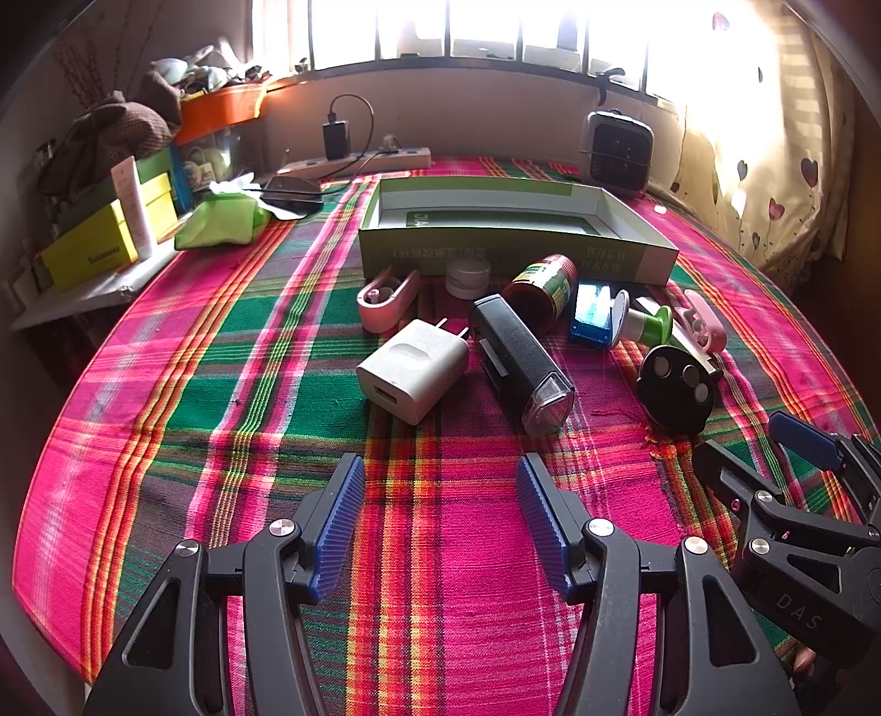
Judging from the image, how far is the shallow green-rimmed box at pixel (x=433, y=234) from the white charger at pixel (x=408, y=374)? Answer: 106 mm
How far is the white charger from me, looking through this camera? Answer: 132 mm
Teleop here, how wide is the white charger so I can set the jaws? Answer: 43 mm
